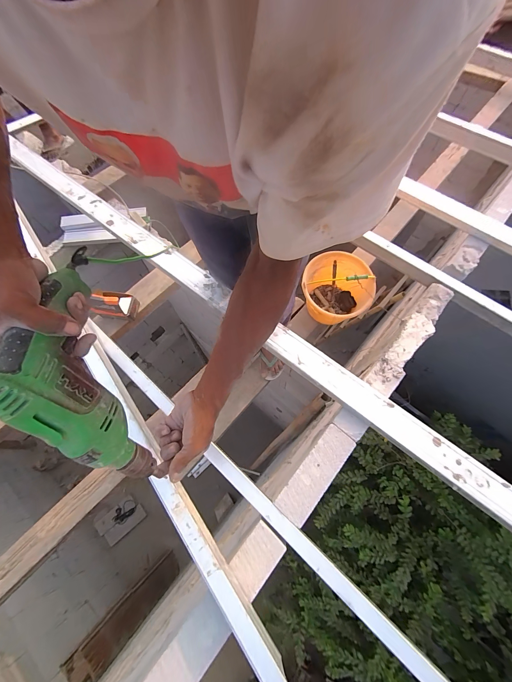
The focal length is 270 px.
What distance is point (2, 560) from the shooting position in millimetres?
972

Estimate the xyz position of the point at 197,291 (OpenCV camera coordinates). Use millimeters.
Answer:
(-177, -150, 815)

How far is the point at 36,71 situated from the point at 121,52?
4.03 inches

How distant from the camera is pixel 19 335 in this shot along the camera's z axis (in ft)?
0.912

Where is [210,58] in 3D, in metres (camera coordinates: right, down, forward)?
(-0.026, -0.163, 0.156)

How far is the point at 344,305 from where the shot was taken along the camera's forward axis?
124.6 centimetres

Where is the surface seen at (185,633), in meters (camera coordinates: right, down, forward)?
(-0.131, 0.541, 0.501)

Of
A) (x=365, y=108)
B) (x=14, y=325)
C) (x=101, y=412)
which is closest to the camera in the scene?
(x=365, y=108)

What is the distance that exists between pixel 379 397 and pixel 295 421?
38.79 inches

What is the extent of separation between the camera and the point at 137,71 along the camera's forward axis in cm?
17.2

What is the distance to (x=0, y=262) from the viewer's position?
11.29 inches

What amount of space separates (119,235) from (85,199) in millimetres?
209

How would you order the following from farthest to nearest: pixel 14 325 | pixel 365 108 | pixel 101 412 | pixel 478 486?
pixel 478 486 → pixel 101 412 → pixel 14 325 → pixel 365 108

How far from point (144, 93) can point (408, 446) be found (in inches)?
29.03

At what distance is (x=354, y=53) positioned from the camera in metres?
0.128

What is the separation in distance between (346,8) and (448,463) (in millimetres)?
754

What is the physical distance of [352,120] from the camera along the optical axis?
0.143 m

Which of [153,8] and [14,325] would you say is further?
[14,325]

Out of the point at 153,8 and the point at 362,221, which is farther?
the point at 362,221

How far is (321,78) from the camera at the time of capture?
14.2cm

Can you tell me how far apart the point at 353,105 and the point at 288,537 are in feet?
2.252

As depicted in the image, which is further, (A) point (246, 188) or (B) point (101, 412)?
(B) point (101, 412)

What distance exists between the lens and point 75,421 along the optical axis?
29.7cm
